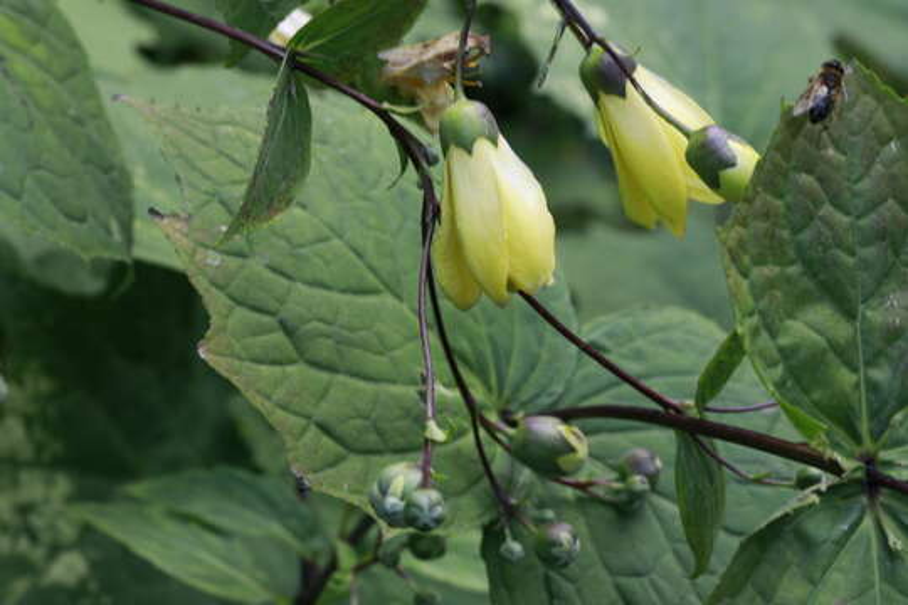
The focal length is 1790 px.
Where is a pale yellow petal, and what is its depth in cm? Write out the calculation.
Location: (480, 217)
Edges: (476, 140), (496, 303)
Size in the image = √((496 - 476)² + (303 - 140)²) = 164 px
Real size ≈ 3.0 cm
Distance = focal length · real size / size in the image = 1790 · 3.0 / 164 = 32.7 cm
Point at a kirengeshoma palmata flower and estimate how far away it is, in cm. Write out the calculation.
Location: (488, 214)
Edges: (468, 99), (503, 305)
Size in the image = √((503 - 468)² + (305 - 99)²) = 209 px
Real size ≈ 3.8 cm
Distance = focal length · real size / size in the image = 1790 · 3.8 / 209 = 32.5 cm
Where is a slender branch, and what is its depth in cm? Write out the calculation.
Location: (469, 400)
Edges: (429, 263), (506, 515)
Size in the image = √((506 - 429)² + (515 - 263)²) = 264 px
Real size ≈ 5.5 cm
Distance = focal length · real size / size in the image = 1790 · 5.5 / 264 = 37.3 cm
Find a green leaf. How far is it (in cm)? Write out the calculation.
Location: (342, 308)
Edges: (150, 106), (493, 513)
Size in the image = √((493 - 150)² + (513 - 106)²) = 532 px
Real size ≈ 11.4 cm
Distance = focal length · real size / size in the image = 1790 · 11.4 / 532 = 38.4 cm
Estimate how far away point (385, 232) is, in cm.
40.1
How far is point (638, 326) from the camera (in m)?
0.437
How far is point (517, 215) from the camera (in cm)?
32.5
